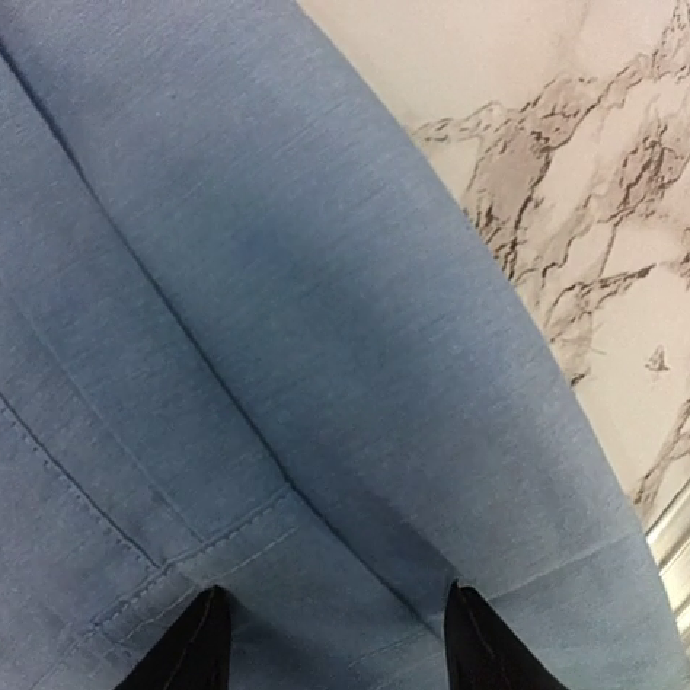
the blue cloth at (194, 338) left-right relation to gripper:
left
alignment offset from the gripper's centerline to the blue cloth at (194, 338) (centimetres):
left by 2.5, up by 5.6
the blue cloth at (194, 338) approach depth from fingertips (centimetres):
1.5
